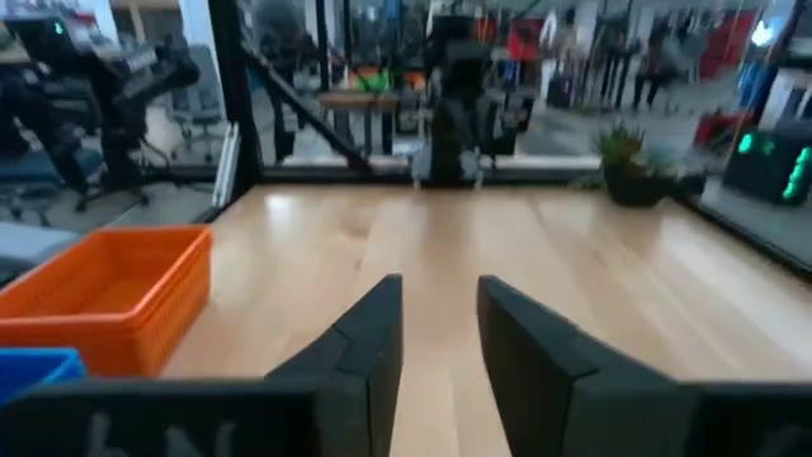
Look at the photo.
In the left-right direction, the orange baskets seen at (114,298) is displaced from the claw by two hundred ninety-one millimetres to the left.
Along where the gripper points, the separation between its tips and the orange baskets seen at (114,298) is two hundred forty-eight millimetres.
